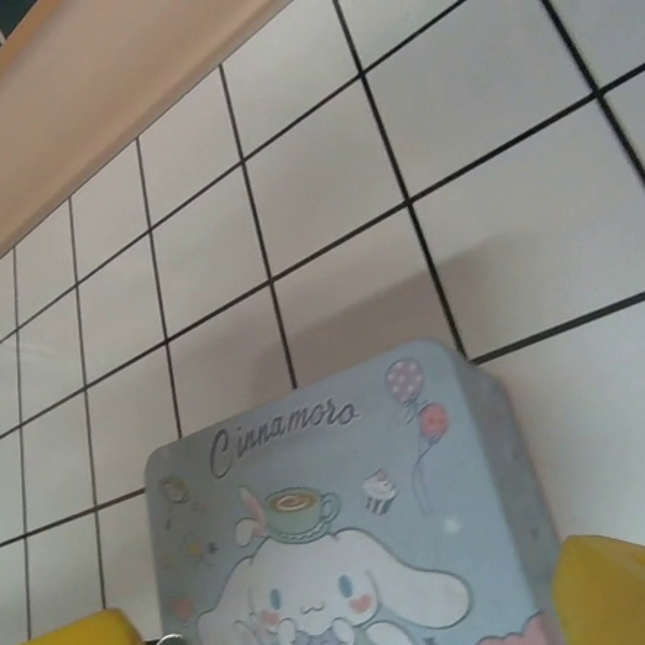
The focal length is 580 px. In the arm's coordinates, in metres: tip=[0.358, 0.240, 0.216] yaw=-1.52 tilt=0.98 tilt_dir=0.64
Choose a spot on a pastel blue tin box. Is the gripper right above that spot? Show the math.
Pastel blue tin box: at (476, 499)
Going straight down, the gripper lands at: (518, 547)
Offset right in the picture ≈ -0.011 m
Offset up in the picture ≈ 0.016 m
Picture right, in the arm's axes = (cos(yaw), sin(yaw)) = (cos(-1.52), sin(-1.52)) = (0.051, -0.999)
Picture up, in the arm's axes = (-sin(yaw), cos(yaw)) = (0.999, 0.051)
Move = offset right · picture right + offset up · picture up = -0.011 · (0.051, -0.999) + 0.016 · (0.999, 0.051) = (0.015, 0.012) m
Target = tip + move = (0.358, 0.240) + (0.015, 0.012) = (0.373, 0.252) m
Distance to move = √(0.015² + 0.012²) = 0.019 m
Lined up (within 0.02 m)? 0.019 < 0.02, so yes
